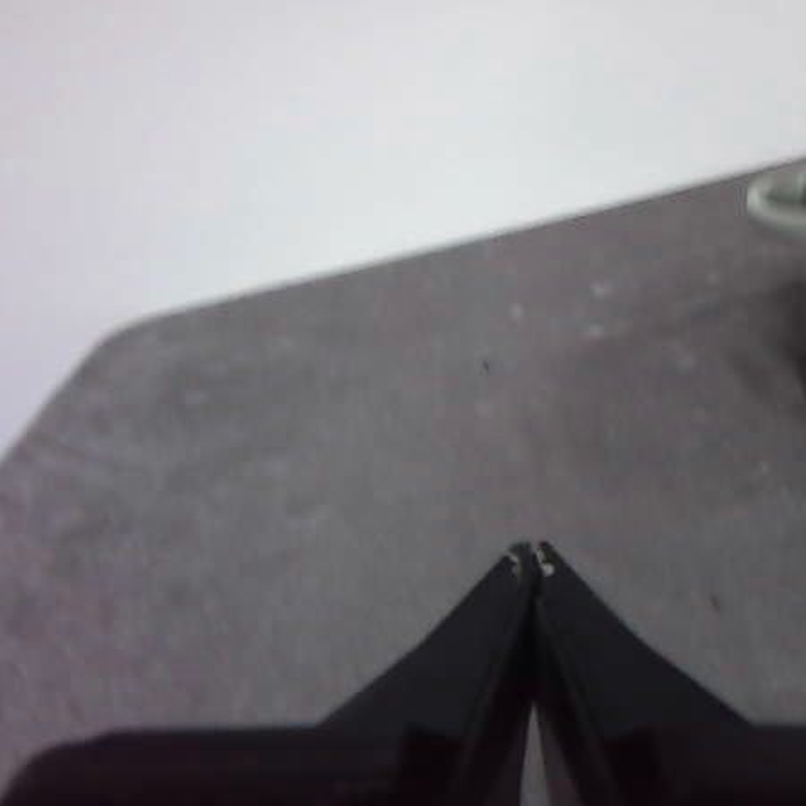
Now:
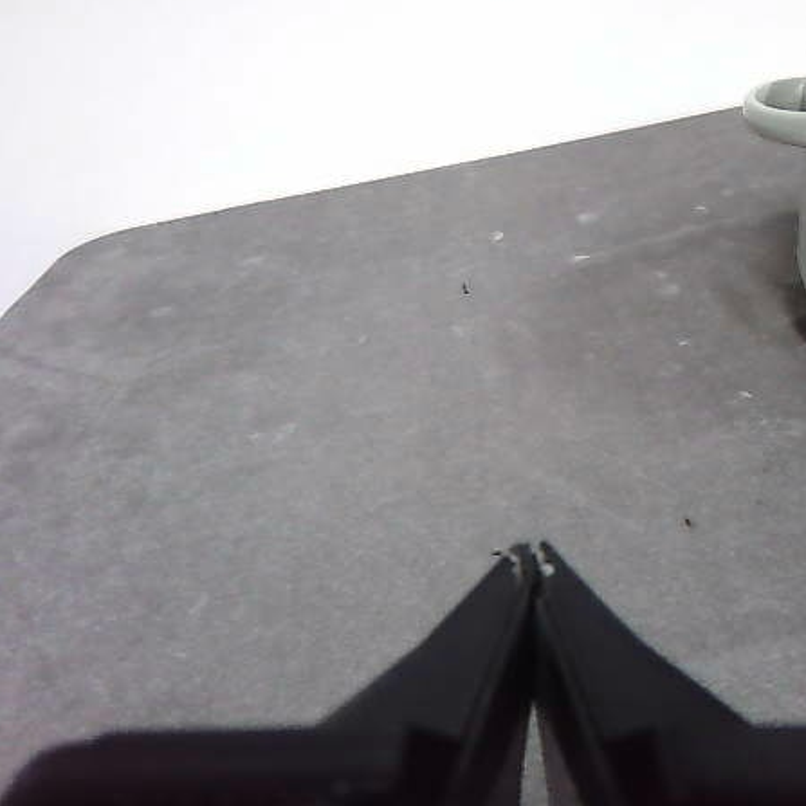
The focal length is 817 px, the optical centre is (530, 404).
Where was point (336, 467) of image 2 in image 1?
[369, 552]
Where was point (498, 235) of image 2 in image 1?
[517, 310]
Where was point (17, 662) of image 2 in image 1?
hidden
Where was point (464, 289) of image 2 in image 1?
[485, 366]
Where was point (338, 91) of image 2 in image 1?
[358, 176]
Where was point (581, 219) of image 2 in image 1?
[596, 291]
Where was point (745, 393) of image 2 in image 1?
[764, 467]
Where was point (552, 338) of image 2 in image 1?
[573, 414]
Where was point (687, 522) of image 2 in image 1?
[713, 599]
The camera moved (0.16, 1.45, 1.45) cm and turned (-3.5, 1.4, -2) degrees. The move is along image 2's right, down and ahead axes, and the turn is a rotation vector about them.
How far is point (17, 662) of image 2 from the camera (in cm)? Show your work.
Same point in image 1: hidden, so can't triangulate
Estimated depth ≈ 30.4 cm
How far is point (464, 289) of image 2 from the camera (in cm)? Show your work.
Same point in image 1: (485, 366)
Lens distortion: small
With the camera's turn undone = (485, 366) rotated by (3.5, -1.4, 2) degrees = (467, 314)
Parallax in y = 314 - 289 = 25 px
Pixels from centre = 314 - 404 = -90 px
Depth = (focal length * move down - pixels from centre * move ahead) / parallax = (817 * 1.45 - (-90) * 1.45) / 25 = (1184.65 - (-130.5)) / 25 = 1315.15 / 25 = 52.6 cm
